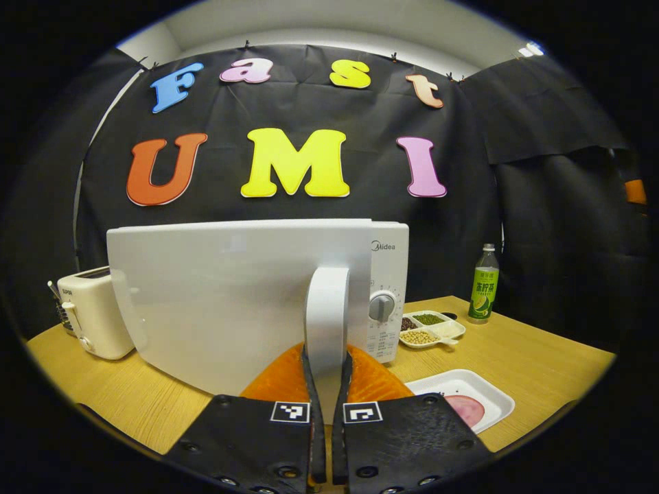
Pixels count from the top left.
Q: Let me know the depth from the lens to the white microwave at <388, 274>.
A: Roughly 26.2 cm
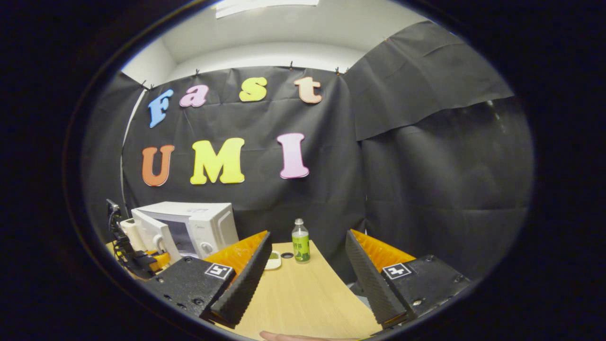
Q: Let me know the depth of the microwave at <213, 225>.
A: Roughly 38.6 cm
